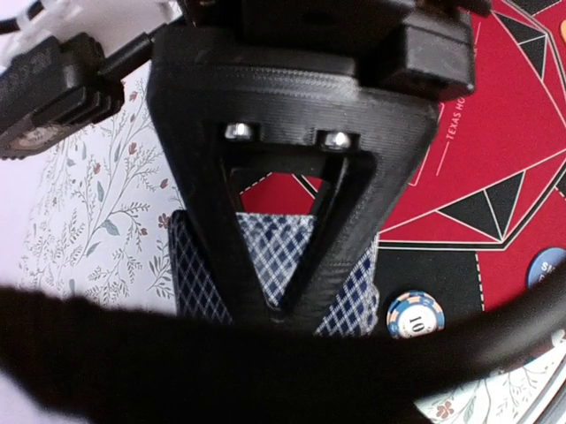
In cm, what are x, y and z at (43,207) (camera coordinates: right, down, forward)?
(-39.7, -0.1, 40.0)

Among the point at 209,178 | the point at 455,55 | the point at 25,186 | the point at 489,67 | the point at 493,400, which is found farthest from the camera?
the point at 25,186

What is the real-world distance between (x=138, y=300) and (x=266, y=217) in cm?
27.9

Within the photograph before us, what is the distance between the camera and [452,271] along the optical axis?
19.2 centimetres

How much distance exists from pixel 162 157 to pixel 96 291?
194mm

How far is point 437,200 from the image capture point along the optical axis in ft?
0.662

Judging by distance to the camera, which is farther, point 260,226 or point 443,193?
point 443,193

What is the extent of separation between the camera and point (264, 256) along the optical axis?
8.4 centimetres

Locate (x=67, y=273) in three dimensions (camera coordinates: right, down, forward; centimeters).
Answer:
(-30.8, 9.5, 35.5)

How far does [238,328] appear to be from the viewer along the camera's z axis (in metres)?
0.079

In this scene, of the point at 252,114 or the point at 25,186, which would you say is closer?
the point at 252,114

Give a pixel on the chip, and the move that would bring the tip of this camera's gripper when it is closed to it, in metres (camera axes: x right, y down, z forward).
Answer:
(414, 314), offset (0.093, 0.022, 0.093)

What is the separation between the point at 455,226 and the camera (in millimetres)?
195

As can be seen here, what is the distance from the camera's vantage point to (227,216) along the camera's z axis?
7.1 centimetres

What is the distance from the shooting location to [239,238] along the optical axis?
0.243ft

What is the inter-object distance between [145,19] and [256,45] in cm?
4.4

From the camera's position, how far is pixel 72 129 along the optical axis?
9.0cm
